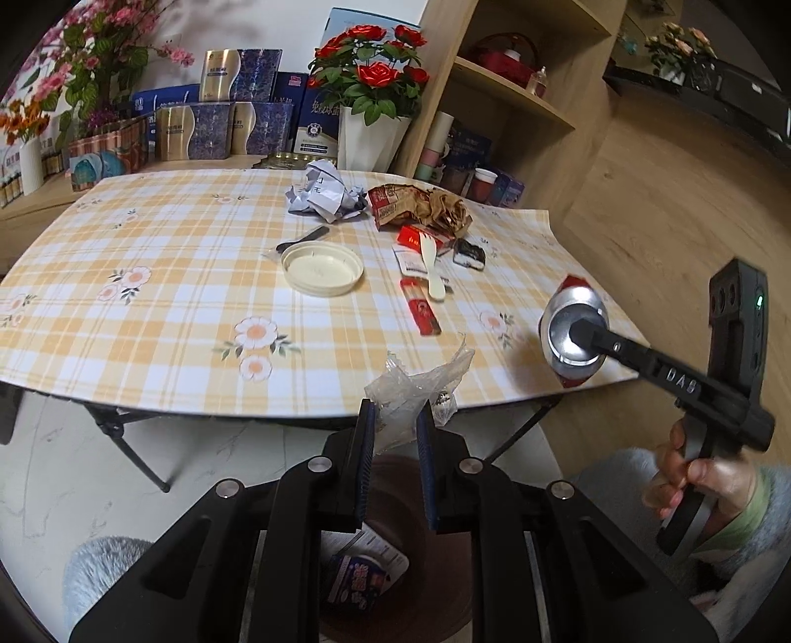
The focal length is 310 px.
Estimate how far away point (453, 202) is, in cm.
39.9
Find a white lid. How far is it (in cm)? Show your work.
Location: (320, 268)
Edges: (284, 269), (363, 269)
Span in the image = 363 - 284 = 79 px
Real span ≈ 9.0 cm
Depth = focal length * real span / span in the image = 310 * 9.0 / 79 = 35.3 cm
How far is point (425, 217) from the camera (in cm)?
44.2
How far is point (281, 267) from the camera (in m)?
0.32
